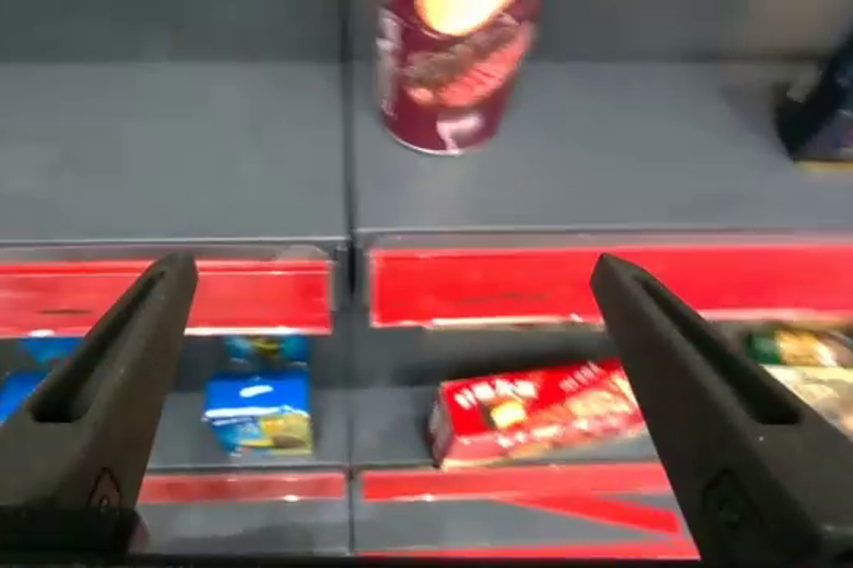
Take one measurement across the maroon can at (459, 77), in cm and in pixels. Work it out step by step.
Physical size ≈ 6.8 cm
Endpoints: (376, 77), (515, 77)
Apparent size = 515 − 376 = 139 px
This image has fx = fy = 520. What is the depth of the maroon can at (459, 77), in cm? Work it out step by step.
Depth = focal length × physical size / apparent size = 520 × 6.8 / 139 = 25.4 cm
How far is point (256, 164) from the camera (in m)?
0.274
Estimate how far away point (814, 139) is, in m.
0.262
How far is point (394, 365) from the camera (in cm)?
67.6
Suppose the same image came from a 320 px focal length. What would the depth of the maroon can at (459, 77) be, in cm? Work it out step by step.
Depth = focal length × physical size / apparent size = 320 × 6.8 / 139 = 15.7 cm
